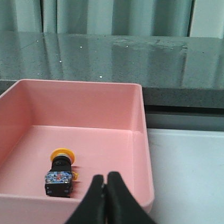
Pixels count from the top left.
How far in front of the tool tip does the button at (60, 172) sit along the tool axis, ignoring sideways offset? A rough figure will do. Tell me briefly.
Roughly 22 cm.
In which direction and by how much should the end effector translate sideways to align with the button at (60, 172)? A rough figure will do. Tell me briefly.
Probably 7 cm to the left.
